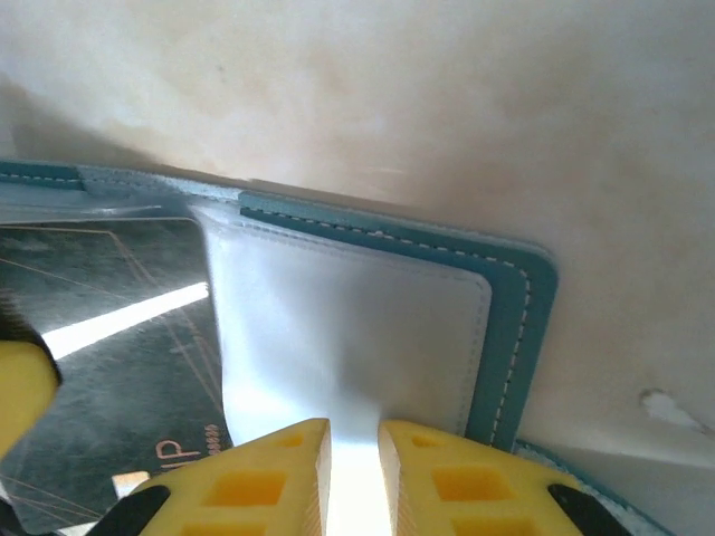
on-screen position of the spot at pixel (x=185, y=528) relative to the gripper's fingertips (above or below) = below
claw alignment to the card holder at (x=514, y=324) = right 26 mm, up 33 mm
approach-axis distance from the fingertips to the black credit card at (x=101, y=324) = 13 mm
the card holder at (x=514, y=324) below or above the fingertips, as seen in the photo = above
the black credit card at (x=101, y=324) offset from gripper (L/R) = left 57 mm
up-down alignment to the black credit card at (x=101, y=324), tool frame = up 21 mm
